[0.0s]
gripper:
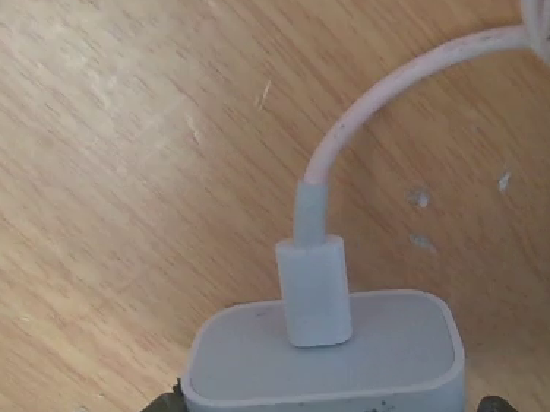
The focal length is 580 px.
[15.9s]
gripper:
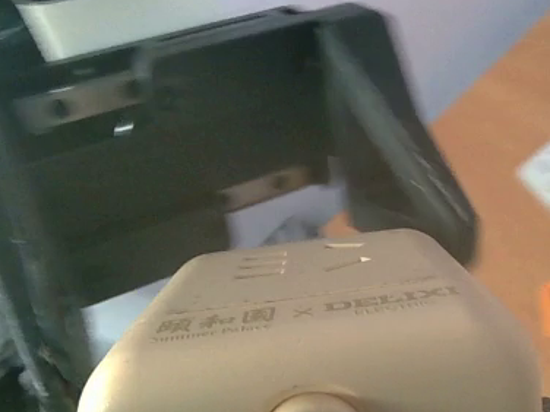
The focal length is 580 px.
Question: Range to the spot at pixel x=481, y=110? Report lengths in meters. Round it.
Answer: 0.67 m

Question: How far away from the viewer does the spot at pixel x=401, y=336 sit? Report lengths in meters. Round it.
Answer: 0.07 m

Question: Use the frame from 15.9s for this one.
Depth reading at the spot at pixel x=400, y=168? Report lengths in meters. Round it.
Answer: 0.14 m

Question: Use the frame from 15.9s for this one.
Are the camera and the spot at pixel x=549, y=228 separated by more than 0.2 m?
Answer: yes

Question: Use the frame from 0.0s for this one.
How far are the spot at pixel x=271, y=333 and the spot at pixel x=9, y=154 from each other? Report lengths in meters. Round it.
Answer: 0.05 m

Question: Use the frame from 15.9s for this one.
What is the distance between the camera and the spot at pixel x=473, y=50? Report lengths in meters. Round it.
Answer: 0.74 m

